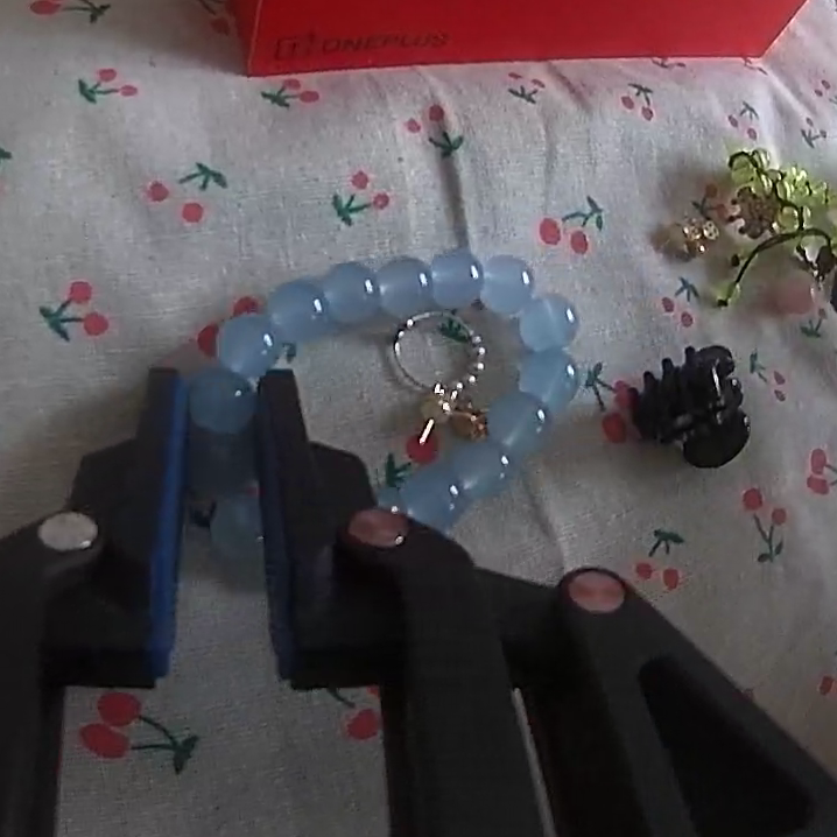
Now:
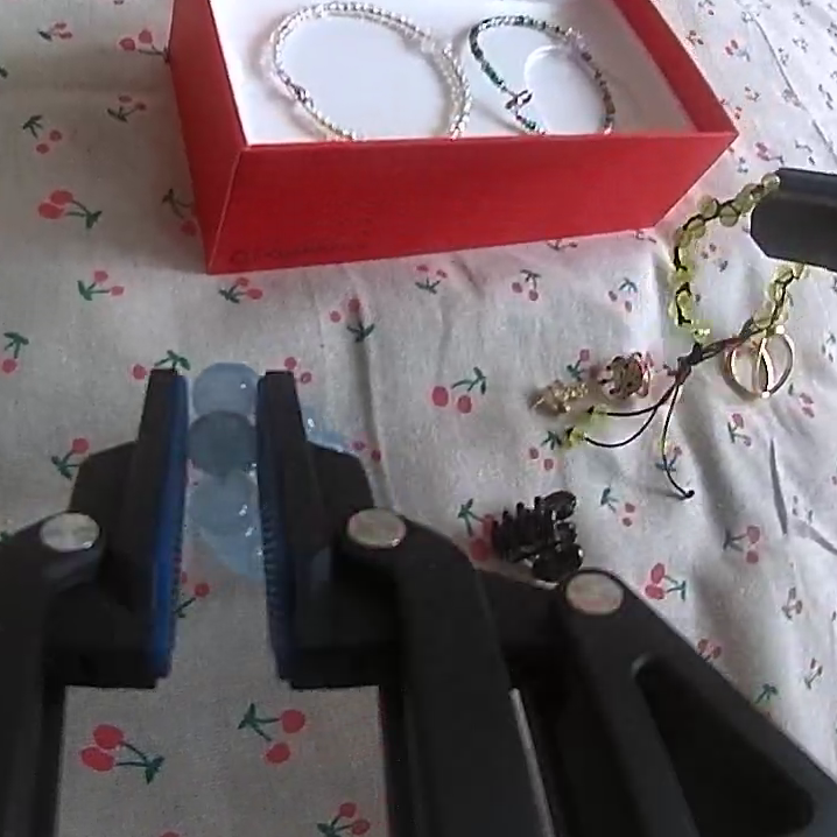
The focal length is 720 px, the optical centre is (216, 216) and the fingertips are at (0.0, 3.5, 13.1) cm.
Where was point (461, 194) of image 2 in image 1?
out of view
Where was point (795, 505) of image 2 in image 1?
out of view
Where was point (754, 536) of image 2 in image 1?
out of view
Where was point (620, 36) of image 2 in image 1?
out of view
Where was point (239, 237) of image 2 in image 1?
[285, 15]
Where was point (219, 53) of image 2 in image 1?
out of view
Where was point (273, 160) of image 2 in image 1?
out of view
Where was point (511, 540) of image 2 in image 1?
[661, 409]
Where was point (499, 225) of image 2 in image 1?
[597, 28]
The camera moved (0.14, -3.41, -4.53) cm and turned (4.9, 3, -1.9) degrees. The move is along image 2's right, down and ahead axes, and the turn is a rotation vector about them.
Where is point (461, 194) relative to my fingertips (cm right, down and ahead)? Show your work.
Same point in image 1: out of view, so can't triangulate
Depth ≈ 19.1 cm
Right of the camera ≈ 6.8 cm
Down from the camera ≈ -0.6 cm
Offset = (right, down, depth) - fingertips = (6.8, -0.6, 19.1) - (0.0, 3.5, 13.1) = (6.8, -4.1, 6.0) cm
Would the fingertips close on that exact spot? no
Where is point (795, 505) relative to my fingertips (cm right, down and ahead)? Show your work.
Same point in image 1: out of view, so can't triangulate
Depth ≈ 17.0 cm
Right of the camera ≈ 19.8 cm
Down from the camera ≈ 9.9 cm
Offset = (right, down, depth) - fingertips = (19.8, 9.9, 17.0) - (0.0, 3.5, 13.1) = (19.8, 6.4, 3.9) cm
Would the fingertips close on that exact spot? no
